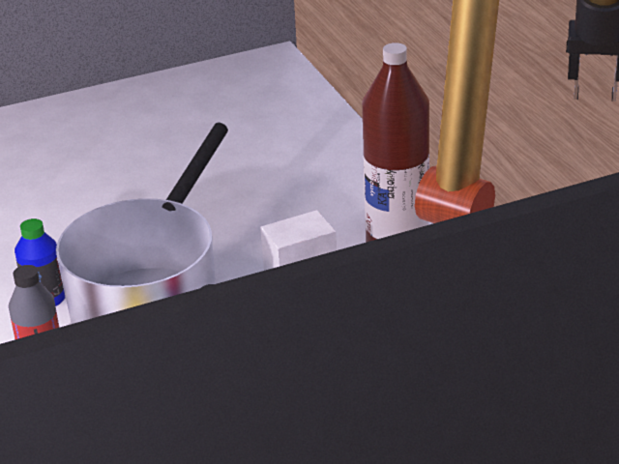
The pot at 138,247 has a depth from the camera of 6 feet.
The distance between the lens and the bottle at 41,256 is 6 feet.
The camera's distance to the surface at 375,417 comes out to 4 feet.
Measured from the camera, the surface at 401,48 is 6 feet away.
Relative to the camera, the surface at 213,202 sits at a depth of 7 feet.
